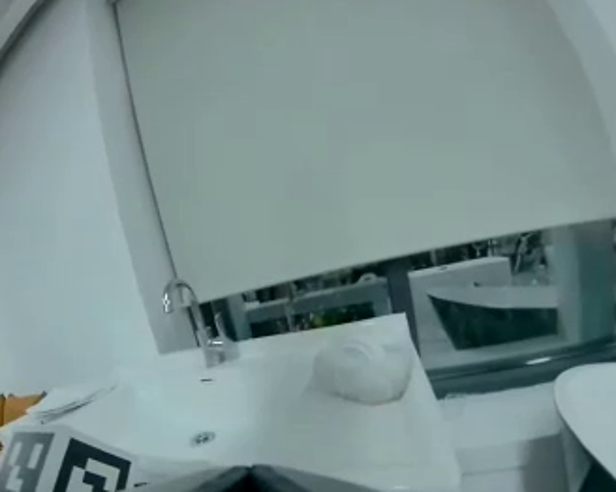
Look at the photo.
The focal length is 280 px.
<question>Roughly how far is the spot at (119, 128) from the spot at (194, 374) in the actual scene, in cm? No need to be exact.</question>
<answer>94</answer>
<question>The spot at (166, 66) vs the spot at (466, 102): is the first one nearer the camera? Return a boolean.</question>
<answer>false</answer>
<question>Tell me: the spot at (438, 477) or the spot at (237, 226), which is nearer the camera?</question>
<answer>spot at (438, 477)</answer>
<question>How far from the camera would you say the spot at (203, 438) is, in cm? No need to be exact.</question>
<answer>39</answer>
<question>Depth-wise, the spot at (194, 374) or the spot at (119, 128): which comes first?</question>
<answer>spot at (194, 374)</answer>
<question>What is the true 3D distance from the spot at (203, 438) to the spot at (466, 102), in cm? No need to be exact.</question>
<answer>106</answer>
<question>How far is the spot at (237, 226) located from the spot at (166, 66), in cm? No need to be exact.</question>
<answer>72</answer>
